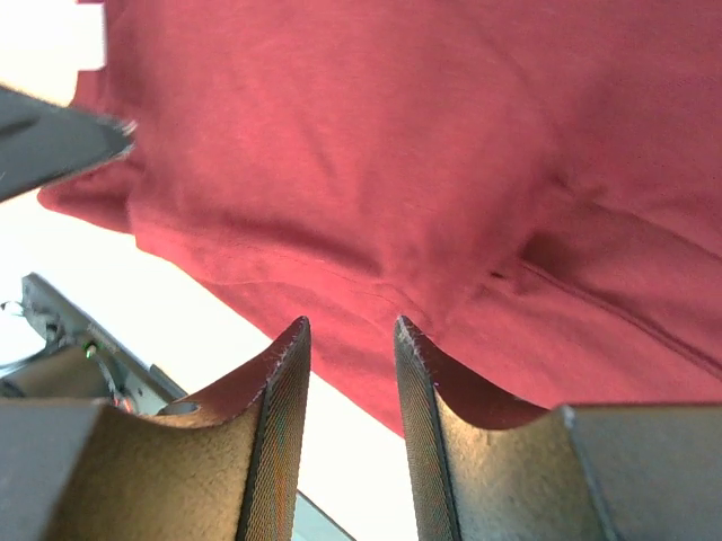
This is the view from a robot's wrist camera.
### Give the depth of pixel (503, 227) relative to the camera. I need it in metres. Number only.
0.158

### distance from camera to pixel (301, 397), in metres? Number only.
0.115

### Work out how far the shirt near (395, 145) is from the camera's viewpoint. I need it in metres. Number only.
0.169

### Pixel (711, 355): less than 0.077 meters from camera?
no

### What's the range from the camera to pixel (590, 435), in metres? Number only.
0.033

